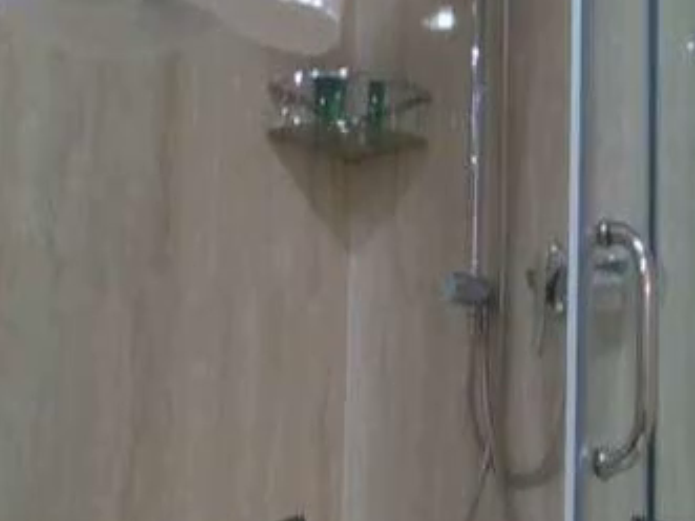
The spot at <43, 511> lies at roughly 1056 millimetres from the camera.
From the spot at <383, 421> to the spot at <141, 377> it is 443 millimetres.
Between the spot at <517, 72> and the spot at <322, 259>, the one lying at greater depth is the spot at <322, 259>.
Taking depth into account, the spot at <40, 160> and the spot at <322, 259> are 530 millimetres apart.
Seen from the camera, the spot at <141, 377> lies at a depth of 1165 millimetres.
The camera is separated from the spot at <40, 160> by 1093 millimetres.
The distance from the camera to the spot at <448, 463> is 1190 millimetres.
